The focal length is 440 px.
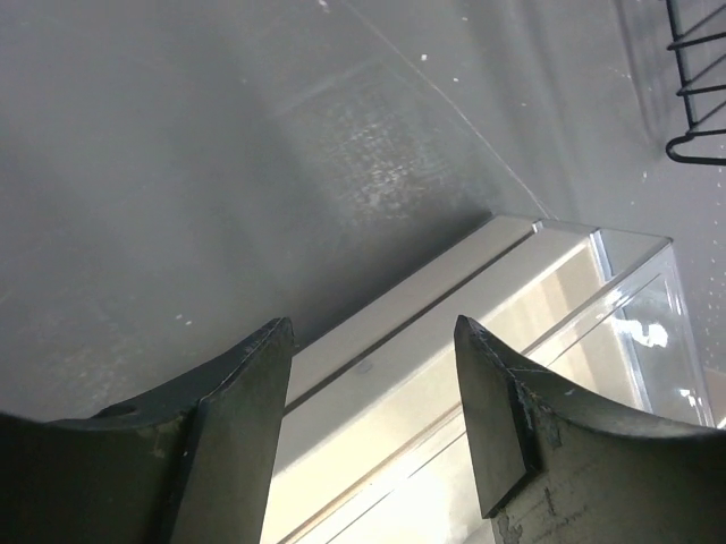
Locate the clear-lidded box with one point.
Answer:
(590, 329)

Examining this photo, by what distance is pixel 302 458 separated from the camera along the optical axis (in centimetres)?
17.6

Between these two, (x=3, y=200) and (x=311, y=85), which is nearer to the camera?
(x=3, y=200)

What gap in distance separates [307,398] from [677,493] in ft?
0.553

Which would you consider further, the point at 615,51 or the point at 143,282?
the point at 615,51

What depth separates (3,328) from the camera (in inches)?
6.86

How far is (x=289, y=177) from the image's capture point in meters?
0.204

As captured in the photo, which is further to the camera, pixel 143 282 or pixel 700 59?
pixel 700 59

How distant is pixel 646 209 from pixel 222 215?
27.3cm

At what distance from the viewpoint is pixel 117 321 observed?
18.9cm

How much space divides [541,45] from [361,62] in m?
0.106

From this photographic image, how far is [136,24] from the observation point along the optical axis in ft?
0.552

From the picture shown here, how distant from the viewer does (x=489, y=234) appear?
24.1cm

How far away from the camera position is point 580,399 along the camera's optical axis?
80 millimetres

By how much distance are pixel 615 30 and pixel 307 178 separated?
0.665ft

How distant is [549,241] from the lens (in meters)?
0.220

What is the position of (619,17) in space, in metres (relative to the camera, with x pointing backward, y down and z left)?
(-0.253, -0.148, -0.145)

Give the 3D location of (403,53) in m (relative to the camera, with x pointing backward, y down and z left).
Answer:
(-0.210, -0.105, -0.016)
